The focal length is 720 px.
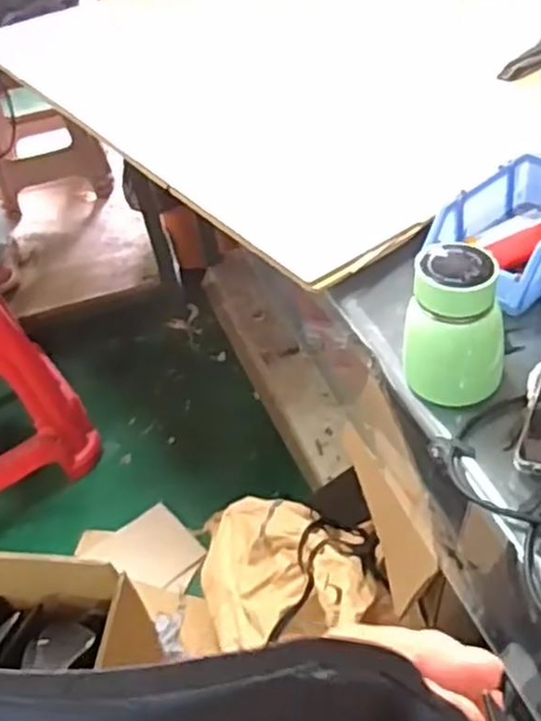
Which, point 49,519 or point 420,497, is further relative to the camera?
point 49,519

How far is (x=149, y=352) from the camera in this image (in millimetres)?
1954

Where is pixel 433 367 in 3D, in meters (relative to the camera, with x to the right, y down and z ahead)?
(0.134, 0.006, 0.579)

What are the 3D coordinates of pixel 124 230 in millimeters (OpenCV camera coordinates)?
(-454, -410, 2271)

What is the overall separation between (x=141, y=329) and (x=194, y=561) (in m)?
0.711

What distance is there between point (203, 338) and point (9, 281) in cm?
54.8

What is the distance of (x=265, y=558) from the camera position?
1204 mm

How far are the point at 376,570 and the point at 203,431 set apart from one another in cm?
83.8

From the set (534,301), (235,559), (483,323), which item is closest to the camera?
(483,323)

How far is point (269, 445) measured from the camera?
174.1cm

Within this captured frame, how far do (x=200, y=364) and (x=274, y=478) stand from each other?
0.421 metres

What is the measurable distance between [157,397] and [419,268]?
1.384 metres

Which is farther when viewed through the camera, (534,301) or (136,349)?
(136,349)

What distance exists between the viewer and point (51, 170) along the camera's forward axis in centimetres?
241.0

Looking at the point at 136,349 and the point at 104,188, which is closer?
the point at 136,349

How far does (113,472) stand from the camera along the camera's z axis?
66.66 inches

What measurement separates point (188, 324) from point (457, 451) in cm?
154.8

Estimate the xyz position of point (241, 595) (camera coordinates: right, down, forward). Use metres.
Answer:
(-0.045, 0.390, 1.248)

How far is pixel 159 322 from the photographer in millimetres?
2011

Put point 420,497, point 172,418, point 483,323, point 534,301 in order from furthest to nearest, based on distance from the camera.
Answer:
point 172,418 → point 420,497 → point 534,301 → point 483,323

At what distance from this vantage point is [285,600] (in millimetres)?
1154

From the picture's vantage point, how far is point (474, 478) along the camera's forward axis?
0.555 m

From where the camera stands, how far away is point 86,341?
190.3 cm
